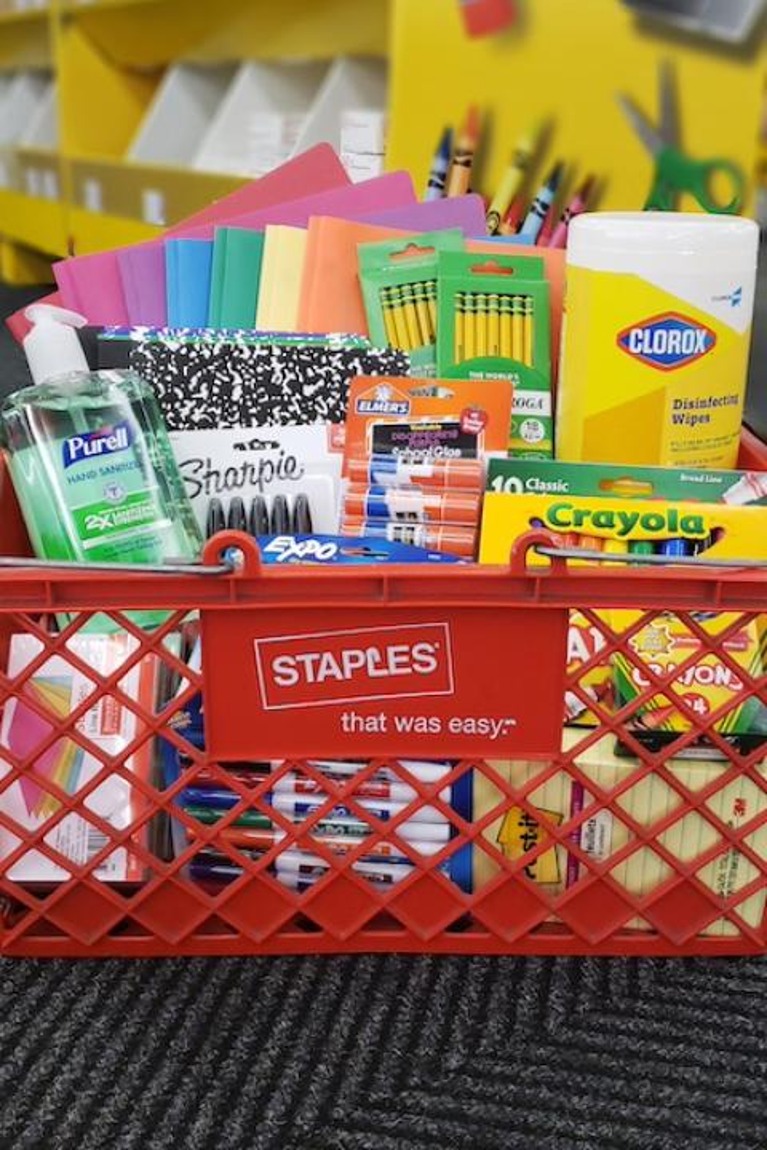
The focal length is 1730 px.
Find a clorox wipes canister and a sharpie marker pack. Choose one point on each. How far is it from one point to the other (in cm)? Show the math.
Clorox wipes canister: at (655, 337), depth ≈ 99.8 cm
Sharpie marker pack: at (262, 478), depth ≈ 106.7 cm
Gap across the image ≈ 24.5 cm
Depth gap = 106.7 - 99.8 = 6.9 cm
Total distance = √(gap across the image² + depth gap²) = √(24.5² + 6.9²) = 25.5 cm
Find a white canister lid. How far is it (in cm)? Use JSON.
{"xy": [660, 240], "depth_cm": 98.9}
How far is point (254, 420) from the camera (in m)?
1.08
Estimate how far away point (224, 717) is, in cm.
87.4
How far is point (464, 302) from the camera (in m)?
1.10
